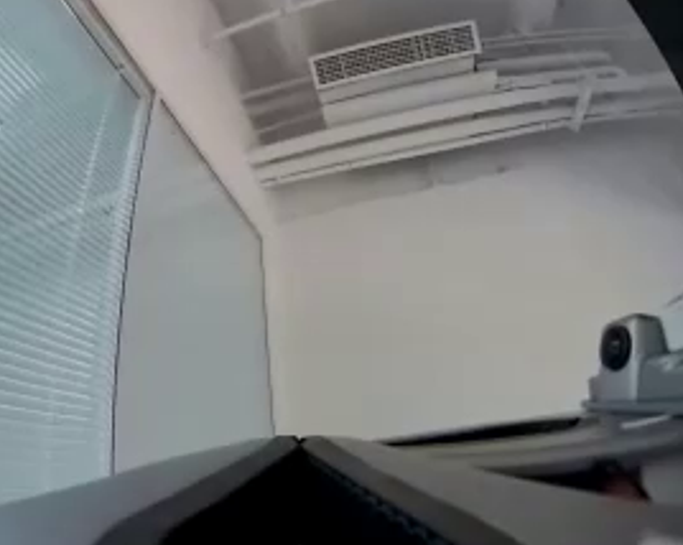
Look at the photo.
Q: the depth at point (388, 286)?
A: ~211.3 centimeters
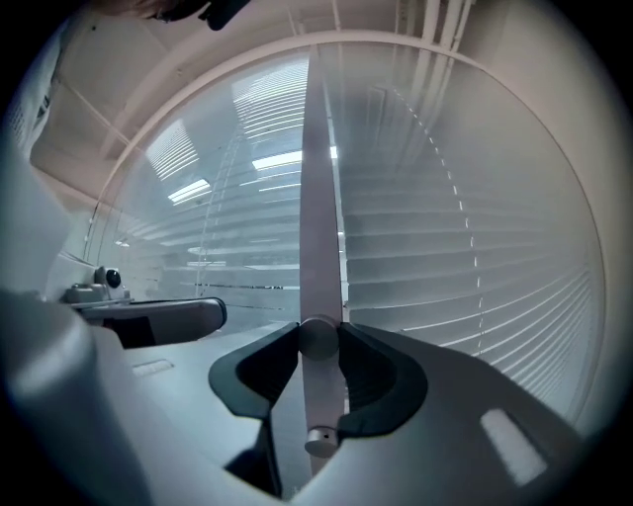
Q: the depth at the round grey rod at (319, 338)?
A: ~9.7 centimeters
